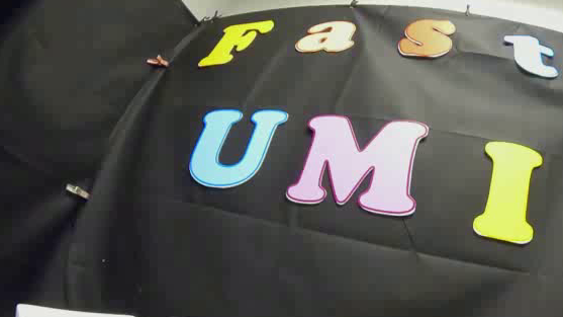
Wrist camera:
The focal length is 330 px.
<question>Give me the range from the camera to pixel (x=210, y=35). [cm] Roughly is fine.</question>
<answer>Depth: 162 cm.</answer>
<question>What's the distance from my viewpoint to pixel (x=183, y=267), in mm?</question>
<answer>I'd say 960 mm.</answer>
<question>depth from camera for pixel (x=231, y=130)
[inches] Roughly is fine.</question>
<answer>45 in from the camera.</answer>
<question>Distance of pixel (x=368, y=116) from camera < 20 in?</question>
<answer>No.</answer>
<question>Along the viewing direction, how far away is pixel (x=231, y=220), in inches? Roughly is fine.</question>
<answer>38 in from the camera.</answer>
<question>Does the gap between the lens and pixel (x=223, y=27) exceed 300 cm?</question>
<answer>No.</answer>
